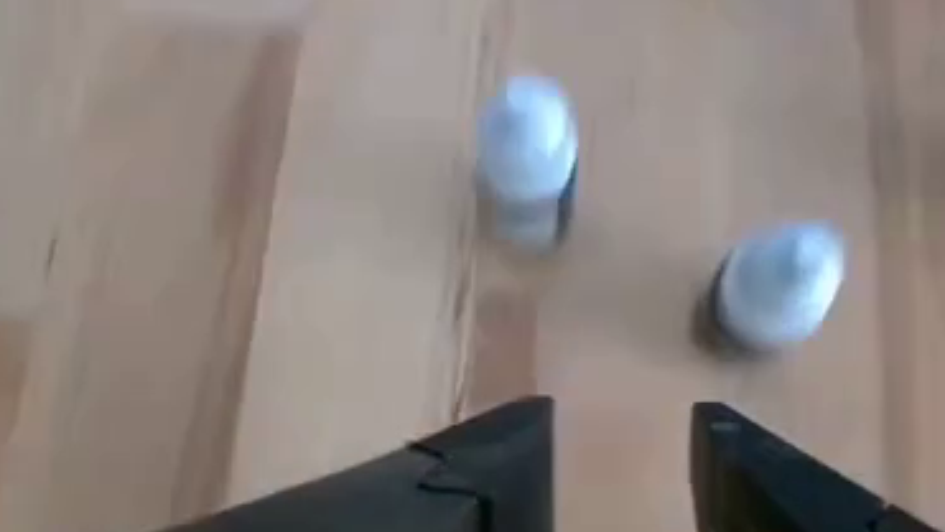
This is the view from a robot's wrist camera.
Is the small white-capped bottle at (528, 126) to the left or right of the white cap at (783, 268) in the image? Answer in JSON. -> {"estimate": "left"}
To reach the white cap at (783, 268) in this image, which way should the small white-capped bottle go vertically? Answer in JSON. -> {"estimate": "down"}
Check this for me: is the white cap at (783, 268) narrower than 40 millimeters? Answer in JSON. -> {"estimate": true}
